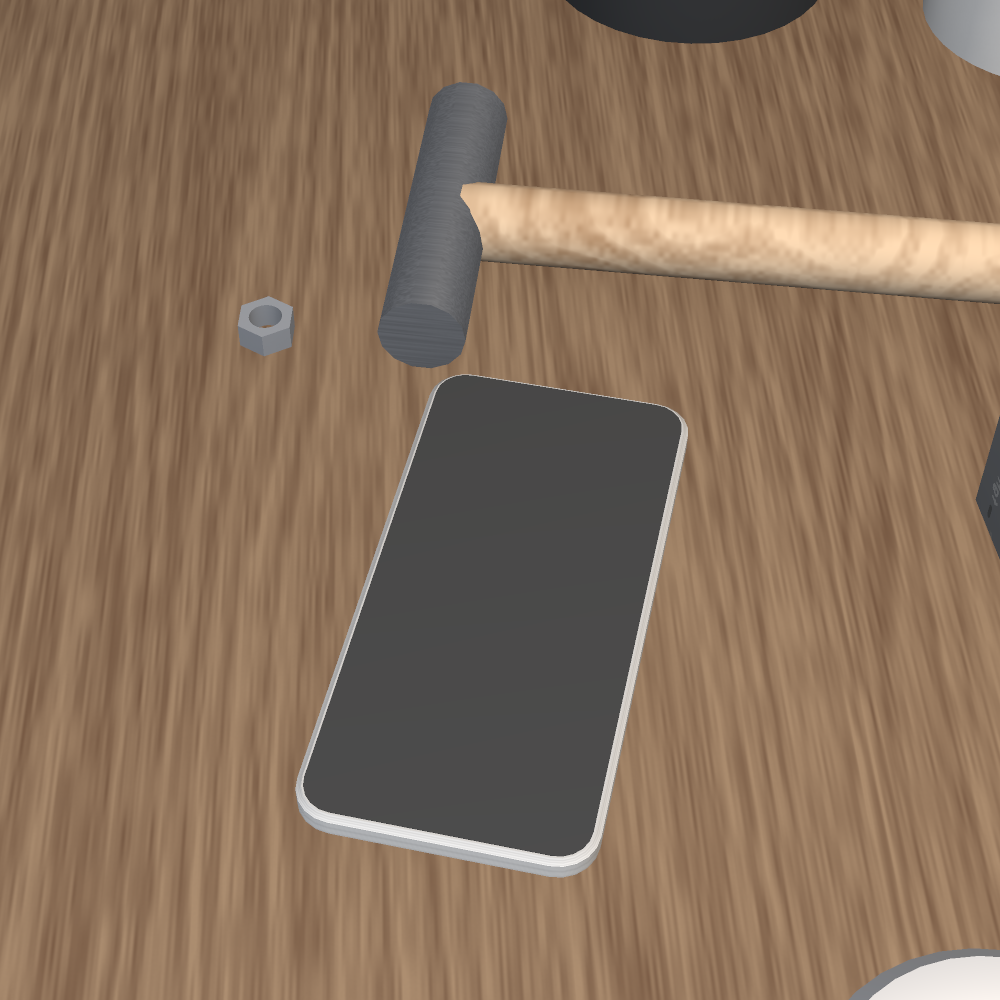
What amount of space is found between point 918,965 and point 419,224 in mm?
283

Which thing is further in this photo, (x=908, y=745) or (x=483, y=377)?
(x=483, y=377)

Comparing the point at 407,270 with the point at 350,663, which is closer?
the point at 350,663

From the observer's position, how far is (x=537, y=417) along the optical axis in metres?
0.564

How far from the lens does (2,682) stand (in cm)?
50.9

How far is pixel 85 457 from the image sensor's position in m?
0.563

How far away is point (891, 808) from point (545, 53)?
0.332m

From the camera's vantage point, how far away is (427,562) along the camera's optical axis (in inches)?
20.74

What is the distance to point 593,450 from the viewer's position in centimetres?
55.5

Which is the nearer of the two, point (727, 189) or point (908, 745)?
point (908, 745)

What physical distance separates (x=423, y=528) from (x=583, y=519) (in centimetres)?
4.5

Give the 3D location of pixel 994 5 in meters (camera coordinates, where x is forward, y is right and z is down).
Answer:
(0.674, 0.174, -0.174)

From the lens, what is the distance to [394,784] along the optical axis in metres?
0.479

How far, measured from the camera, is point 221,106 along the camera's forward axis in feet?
2.217

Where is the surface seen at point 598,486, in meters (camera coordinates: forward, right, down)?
(0.546, 0.028, -0.004)

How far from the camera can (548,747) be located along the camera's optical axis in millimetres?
486

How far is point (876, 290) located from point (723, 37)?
0.148 m
